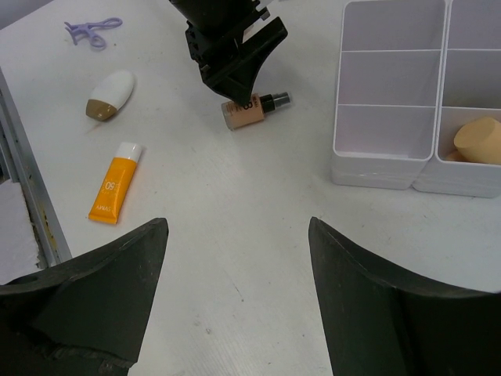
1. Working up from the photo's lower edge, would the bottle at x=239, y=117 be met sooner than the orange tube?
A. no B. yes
A.
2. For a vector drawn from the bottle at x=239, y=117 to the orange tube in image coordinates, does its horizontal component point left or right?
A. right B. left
B.
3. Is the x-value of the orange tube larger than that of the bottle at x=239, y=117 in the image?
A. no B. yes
A.
